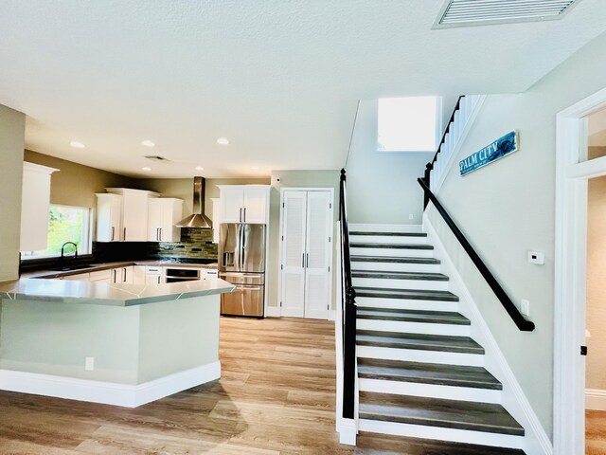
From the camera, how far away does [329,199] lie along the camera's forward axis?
15.4ft

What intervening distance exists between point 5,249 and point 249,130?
2.56 metres

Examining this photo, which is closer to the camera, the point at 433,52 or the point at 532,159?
the point at 433,52

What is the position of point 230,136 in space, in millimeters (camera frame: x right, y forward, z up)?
(-870, 3078, 1097)

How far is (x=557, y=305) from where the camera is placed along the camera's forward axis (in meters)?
1.64

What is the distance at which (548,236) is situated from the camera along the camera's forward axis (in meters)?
1.73

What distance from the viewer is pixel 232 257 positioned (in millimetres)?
4699

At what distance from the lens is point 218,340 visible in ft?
9.09

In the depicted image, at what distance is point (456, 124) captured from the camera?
323cm

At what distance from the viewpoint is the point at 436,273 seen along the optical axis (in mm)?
3389

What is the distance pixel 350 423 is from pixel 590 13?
2.81 meters

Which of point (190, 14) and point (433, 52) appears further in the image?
point (433, 52)

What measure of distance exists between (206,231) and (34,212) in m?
2.92

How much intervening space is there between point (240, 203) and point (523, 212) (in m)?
4.01

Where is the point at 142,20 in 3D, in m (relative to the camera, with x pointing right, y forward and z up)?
(-0.84, 1.35, 1.09)

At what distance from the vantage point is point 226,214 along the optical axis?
15.8 feet

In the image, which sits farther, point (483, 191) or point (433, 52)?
point (483, 191)

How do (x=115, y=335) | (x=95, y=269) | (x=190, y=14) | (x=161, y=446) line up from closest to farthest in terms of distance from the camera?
(x=190, y=14)
(x=161, y=446)
(x=115, y=335)
(x=95, y=269)

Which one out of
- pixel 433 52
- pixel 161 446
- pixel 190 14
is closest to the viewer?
pixel 190 14

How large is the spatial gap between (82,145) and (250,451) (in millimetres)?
4127

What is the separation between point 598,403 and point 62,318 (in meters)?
5.00

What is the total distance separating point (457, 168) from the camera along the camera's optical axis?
3.12 meters

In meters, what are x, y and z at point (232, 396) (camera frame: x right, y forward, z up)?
(-0.67, 2.44, -1.61)
